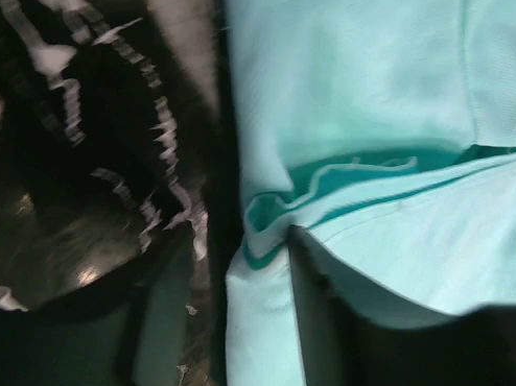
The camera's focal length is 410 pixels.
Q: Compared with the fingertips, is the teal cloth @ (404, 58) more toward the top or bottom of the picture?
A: top
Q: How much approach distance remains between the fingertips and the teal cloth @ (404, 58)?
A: 0.052 metres
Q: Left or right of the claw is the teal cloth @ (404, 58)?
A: right
